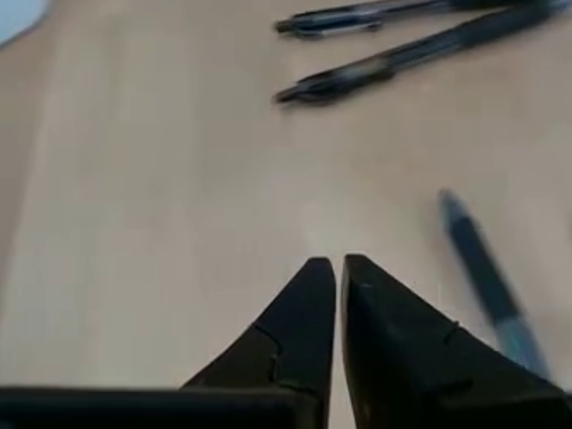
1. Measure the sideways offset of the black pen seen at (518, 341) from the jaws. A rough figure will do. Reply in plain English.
Best guess: 66mm to the right.
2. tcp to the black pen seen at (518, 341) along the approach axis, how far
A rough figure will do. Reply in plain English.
The black pen seen at (518, 341): 53mm.
